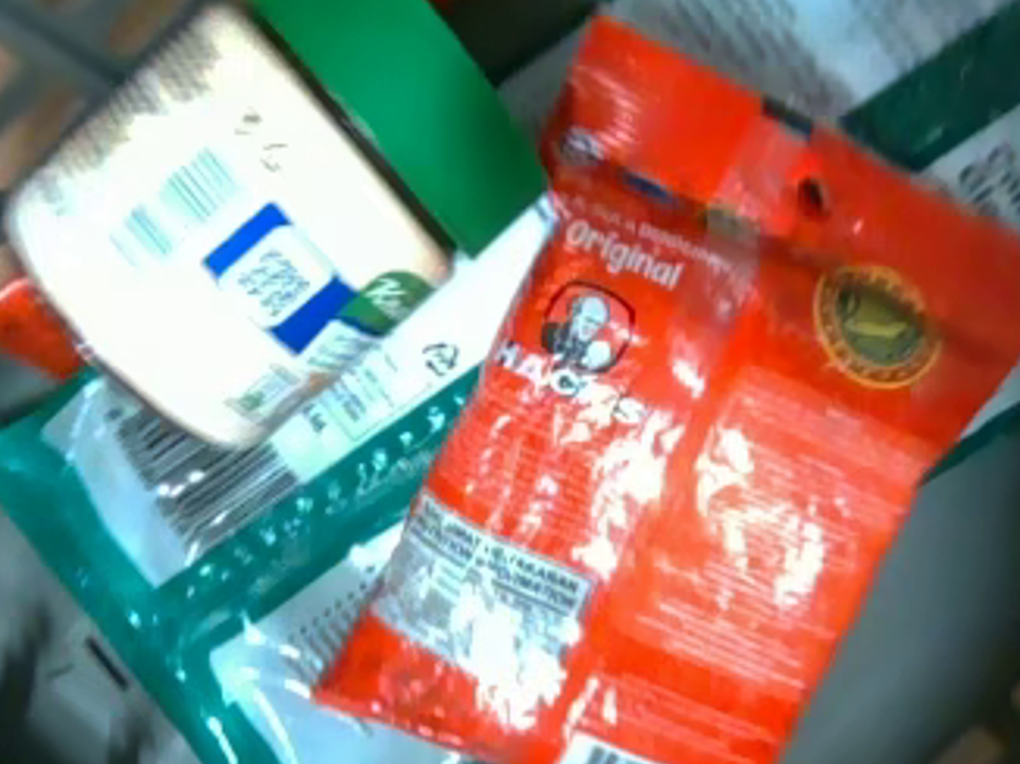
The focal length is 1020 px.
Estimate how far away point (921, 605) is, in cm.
24.6
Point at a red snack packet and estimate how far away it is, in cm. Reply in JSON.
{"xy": [771, 324], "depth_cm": 20.3}
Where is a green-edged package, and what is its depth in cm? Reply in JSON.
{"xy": [220, 583], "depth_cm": 24.4}
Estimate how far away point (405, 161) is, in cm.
17.2
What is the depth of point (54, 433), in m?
0.241
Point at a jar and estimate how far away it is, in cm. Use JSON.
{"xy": [264, 201], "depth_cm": 17.0}
